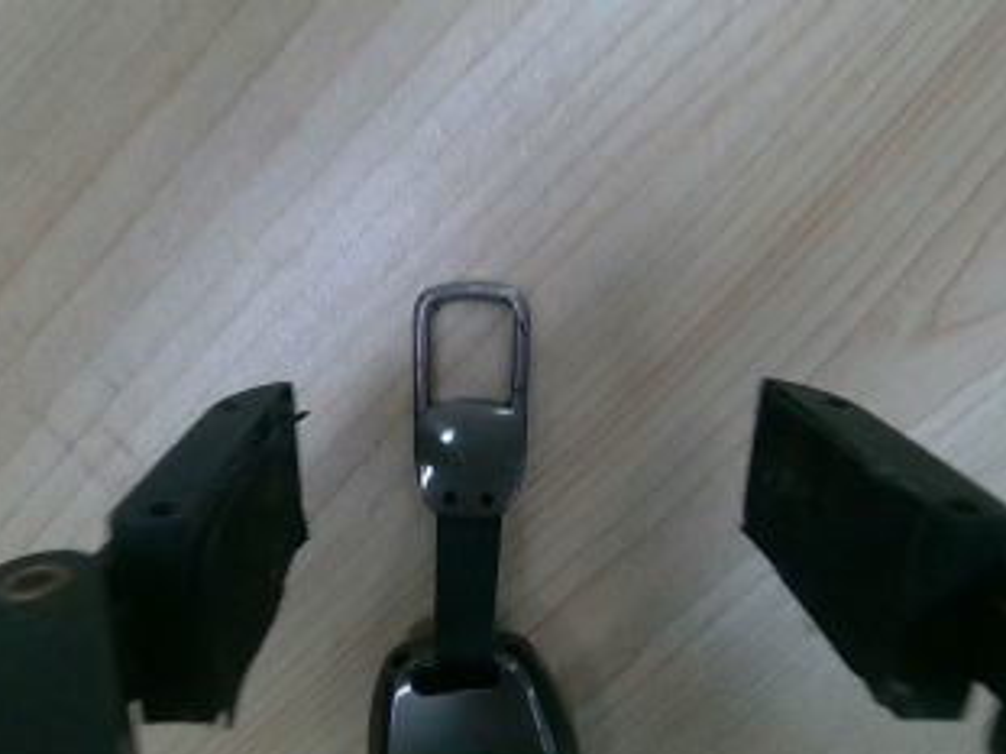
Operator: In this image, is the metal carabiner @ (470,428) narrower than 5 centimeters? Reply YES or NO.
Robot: YES.
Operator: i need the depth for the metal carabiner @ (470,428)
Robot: 12.4 centimeters.
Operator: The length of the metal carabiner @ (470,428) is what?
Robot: 4.2 centimeters.
